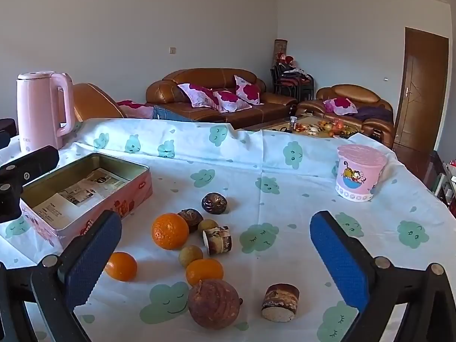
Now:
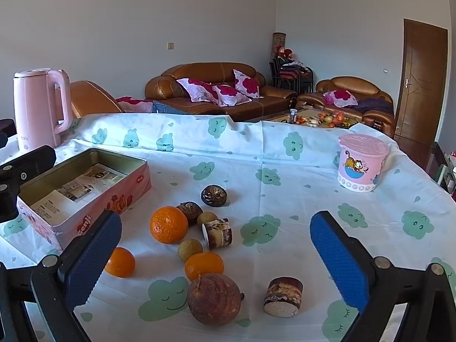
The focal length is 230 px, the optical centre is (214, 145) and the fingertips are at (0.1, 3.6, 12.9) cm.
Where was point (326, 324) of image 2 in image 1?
[321, 329]
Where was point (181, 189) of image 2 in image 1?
[182, 195]
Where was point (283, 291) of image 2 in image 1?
[280, 297]
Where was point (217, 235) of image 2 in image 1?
[217, 241]
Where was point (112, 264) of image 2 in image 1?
[115, 268]
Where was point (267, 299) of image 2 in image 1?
[264, 304]
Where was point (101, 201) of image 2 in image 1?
[104, 206]
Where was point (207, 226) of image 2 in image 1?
[208, 233]
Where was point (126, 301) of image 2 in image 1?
[127, 304]
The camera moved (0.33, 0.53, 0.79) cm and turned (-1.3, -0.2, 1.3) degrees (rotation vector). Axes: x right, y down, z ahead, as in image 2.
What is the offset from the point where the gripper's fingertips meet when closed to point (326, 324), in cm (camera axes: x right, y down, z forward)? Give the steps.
Match in image 1: (321, 329)
Lens distortion: too large to triangulate
Estimated depth: about 14.7 cm
Right of the camera: about 10.5 cm
Down from the camera: about 16.7 cm
From the fingertips = (right, down, depth) - fingertips = (10.5, 16.7, 14.7) - (0.1, 3.6, 12.9) = (10.4, 13.1, 1.8) cm
Between the fingers? no
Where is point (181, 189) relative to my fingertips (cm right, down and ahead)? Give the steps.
Match in image 1: (182, 195)
Lens distortion: small
Corrected for the turn = (182, 195) rotated by (1.3, 0.2, -1.3) degrees = (184, 190)
Shift in x = 184 - 181 = 3 px, too small to triangulate
Estimated depth: about 37.7 cm
Right of the camera: about -5.6 cm
Down from the camera: about 7.2 cm
From the fingertips = (right, down, depth) - fingertips = (-5.6, 7.2, 37.7) - (0.1, 3.6, 12.9) = (-5.7, 3.6, 24.8) cm
Between the fingers? no
